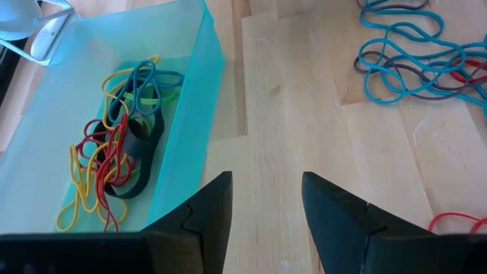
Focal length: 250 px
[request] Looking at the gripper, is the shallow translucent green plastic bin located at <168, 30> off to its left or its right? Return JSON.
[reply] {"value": "left"}
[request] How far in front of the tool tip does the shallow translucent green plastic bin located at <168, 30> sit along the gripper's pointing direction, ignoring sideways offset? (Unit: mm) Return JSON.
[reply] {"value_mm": 196}
